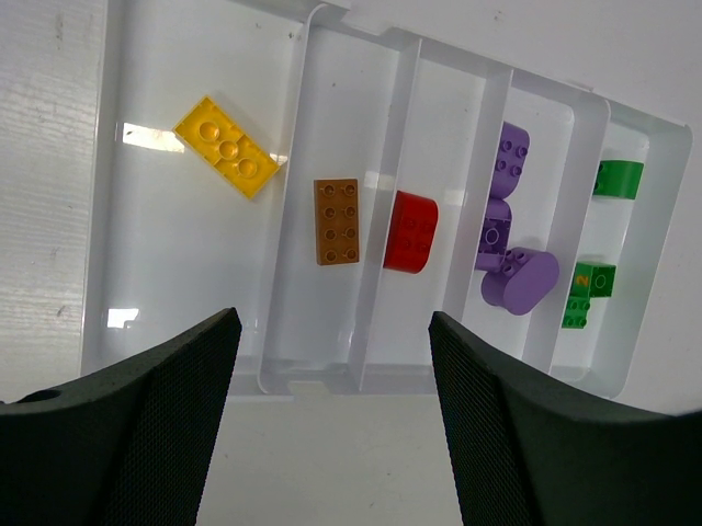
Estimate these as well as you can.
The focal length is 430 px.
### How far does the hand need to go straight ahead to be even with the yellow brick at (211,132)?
6.2 in

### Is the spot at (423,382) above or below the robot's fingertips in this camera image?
below

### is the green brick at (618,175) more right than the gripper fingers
yes

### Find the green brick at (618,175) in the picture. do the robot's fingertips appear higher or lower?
lower

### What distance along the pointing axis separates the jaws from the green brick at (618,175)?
8.5 in

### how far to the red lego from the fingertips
7.7 in

